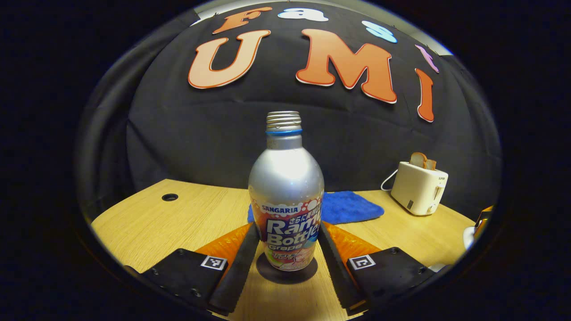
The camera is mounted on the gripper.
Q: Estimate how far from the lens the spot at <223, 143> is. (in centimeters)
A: Estimated at 39.2cm.
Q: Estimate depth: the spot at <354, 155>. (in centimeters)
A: The camera is 42.1cm from the spot at <354, 155>.
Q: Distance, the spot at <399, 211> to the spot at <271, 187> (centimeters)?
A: roughly 46.1cm
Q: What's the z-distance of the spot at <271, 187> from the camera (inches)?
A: That's 3.4in.
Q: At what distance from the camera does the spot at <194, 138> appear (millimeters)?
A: 383mm, roughly.
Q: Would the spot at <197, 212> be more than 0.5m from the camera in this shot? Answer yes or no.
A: No.
